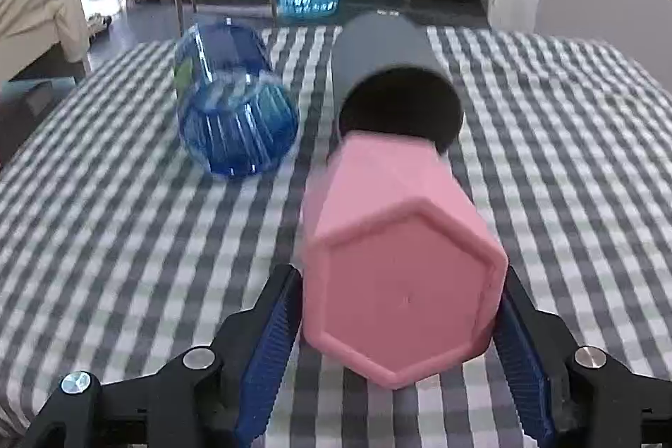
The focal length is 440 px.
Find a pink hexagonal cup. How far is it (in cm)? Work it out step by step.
Pixel: (402, 262)
Endpoints: (302, 251), (504, 275)
Size in the image = √((504 - 302)² + (275 - 251)²) = 203 px
True size ≈ 4.7 cm
Distance from the camera = focal length × true size / size in the image = 440 × 4.7 / 203 = 10.2 cm
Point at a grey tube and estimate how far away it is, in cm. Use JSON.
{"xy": [391, 85], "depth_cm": 27.4}
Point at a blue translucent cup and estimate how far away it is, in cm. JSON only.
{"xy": [237, 116], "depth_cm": 22.0}
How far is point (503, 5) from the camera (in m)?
1.62
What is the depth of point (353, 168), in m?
0.12
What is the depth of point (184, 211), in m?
0.22
